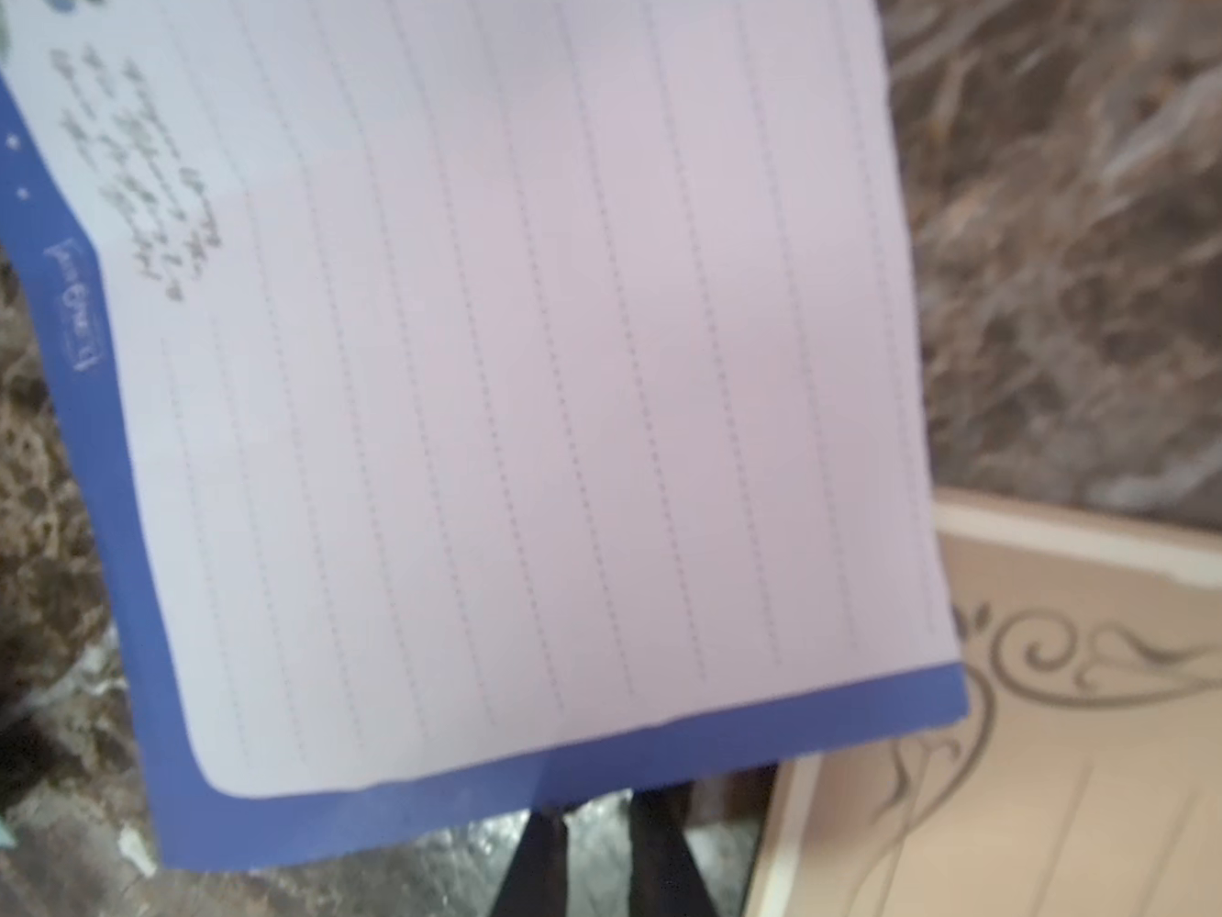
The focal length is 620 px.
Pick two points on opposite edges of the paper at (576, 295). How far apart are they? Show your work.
True size ≈ 11.7 cm
Edges: (67, 362), (908, 253)
Apparent size = sqrt((908 - 67)^2 + (362 - 253)^2) = 848 px
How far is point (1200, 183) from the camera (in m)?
0.065
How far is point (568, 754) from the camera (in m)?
0.089
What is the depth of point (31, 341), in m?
0.095
